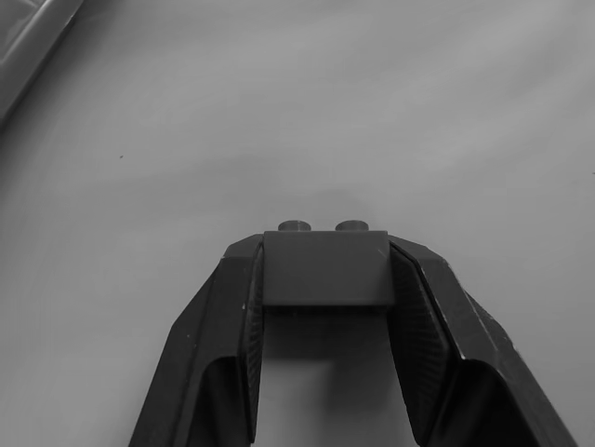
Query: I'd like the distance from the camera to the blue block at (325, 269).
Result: Somewhere near 8.9 centimeters.
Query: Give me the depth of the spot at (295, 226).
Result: Close to 10.5 centimeters.
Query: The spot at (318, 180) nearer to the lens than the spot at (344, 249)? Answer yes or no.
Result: no
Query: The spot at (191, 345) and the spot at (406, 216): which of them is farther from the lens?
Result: The spot at (406, 216) is further.
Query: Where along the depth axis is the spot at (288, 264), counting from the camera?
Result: The spot at (288, 264) sits about 9.1 centimeters away.
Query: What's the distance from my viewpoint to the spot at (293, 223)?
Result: Close to 10.7 centimeters.
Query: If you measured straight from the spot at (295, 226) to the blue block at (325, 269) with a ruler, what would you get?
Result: About 2.0 centimeters.
